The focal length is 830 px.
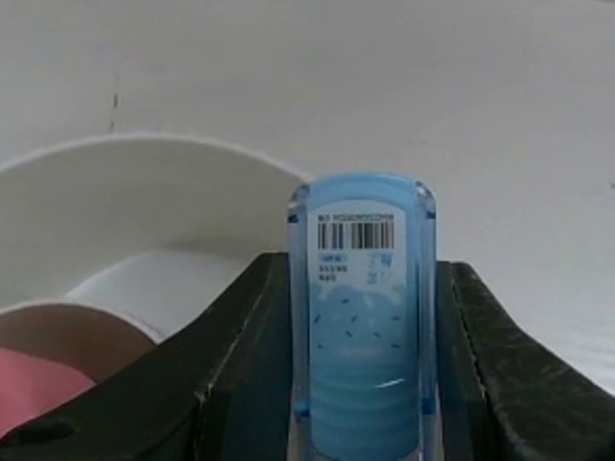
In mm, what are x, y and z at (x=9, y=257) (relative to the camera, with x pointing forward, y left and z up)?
(207, 71, -6)

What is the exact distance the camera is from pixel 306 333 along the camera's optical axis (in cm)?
14.6

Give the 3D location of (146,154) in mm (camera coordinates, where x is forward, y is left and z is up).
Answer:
(192, 36, 17)

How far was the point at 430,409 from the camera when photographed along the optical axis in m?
0.143

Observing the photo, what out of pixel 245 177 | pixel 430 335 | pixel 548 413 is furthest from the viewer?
pixel 245 177

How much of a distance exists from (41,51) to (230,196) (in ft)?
0.531

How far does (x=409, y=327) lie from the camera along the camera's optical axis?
13.9 centimetres

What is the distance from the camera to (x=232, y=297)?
12.3 centimetres

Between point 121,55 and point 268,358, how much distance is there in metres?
0.232

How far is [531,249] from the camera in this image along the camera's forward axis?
0.262 m

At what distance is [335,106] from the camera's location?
29.2 centimetres

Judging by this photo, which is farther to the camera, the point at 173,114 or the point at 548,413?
the point at 173,114

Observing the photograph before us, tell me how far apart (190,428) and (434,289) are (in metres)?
0.064

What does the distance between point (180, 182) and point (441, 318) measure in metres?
0.094

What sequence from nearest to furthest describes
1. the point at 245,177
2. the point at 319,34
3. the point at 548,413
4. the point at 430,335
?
the point at 548,413 → the point at 430,335 → the point at 245,177 → the point at 319,34

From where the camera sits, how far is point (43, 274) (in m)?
0.220

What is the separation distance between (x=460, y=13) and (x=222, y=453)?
24.7 centimetres

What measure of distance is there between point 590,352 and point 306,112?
0.126 metres

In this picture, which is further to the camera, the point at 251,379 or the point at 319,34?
the point at 319,34

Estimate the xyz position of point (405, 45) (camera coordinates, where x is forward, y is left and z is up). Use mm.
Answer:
(295, -36, 67)

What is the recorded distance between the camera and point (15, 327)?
0.153 metres

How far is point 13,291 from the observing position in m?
0.213

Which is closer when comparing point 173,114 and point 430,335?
point 430,335
